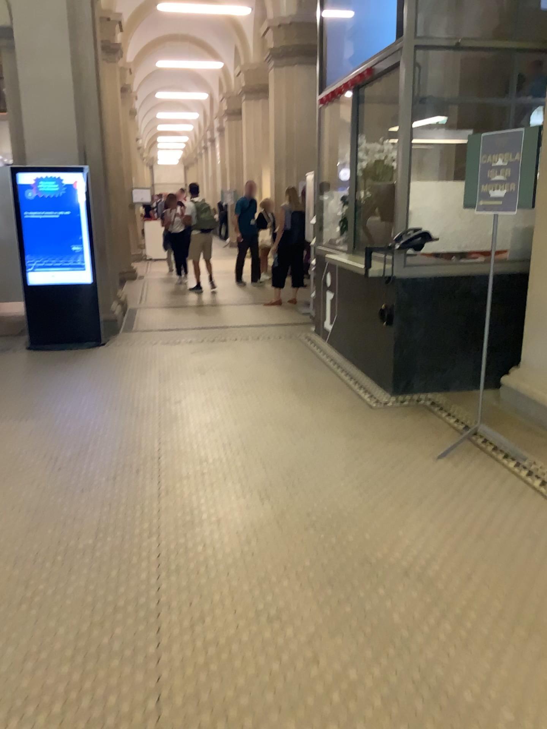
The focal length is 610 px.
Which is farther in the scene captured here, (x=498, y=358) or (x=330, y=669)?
(x=498, y=358)

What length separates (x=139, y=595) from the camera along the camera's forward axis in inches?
91.3

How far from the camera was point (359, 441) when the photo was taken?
3.79m

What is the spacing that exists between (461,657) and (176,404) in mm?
2847

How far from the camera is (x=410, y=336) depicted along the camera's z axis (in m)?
4.64

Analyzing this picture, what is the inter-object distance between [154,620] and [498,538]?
1.51m

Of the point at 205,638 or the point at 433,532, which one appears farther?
the point at 433,532

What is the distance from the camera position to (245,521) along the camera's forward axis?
2854 mm

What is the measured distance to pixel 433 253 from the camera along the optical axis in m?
4.52

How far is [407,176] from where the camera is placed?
4391 mm

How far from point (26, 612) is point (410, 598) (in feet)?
4.66

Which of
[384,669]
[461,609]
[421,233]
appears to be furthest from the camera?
[421,233]

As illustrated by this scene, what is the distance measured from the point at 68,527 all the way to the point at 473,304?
10.8 ft

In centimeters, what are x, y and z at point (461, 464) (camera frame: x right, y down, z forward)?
(107, 61, 344)

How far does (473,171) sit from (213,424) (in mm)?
2215

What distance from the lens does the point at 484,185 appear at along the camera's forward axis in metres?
3.28

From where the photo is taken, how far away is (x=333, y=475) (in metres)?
3.32

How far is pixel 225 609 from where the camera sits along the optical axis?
7.34 ft

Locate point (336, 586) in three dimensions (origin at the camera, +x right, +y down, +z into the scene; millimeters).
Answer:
(248, 894, 2365)

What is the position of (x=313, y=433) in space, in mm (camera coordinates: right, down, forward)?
(264, 492, 3920)

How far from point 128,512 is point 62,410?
5.46ft

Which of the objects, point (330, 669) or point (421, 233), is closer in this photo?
point (330, 669)

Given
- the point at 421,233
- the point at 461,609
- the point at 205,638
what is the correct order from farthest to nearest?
the point at 421,233 → the point at 461,609 → the point at 205,638
